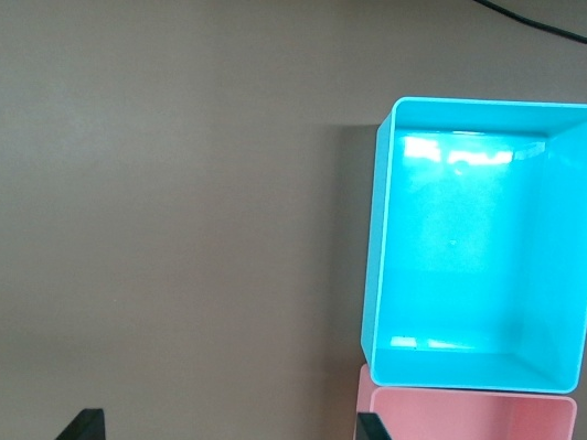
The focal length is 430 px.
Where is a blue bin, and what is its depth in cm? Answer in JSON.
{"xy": [491, 190], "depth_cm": 55.8}
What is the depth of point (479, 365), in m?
0.549
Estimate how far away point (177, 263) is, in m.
0.578
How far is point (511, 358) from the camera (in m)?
0.578
